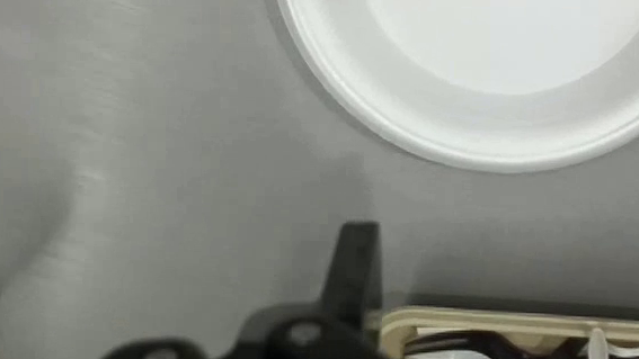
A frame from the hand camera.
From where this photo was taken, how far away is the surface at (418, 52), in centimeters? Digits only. 41.3
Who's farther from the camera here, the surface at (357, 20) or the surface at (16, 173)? surface at (16, 173)
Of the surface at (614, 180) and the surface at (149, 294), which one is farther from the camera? surface at (149, 294)
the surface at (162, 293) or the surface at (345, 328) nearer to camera surface at (345, 328)
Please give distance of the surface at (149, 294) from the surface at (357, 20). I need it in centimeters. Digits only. 20.4
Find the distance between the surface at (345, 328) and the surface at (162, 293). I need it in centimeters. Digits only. 38.7
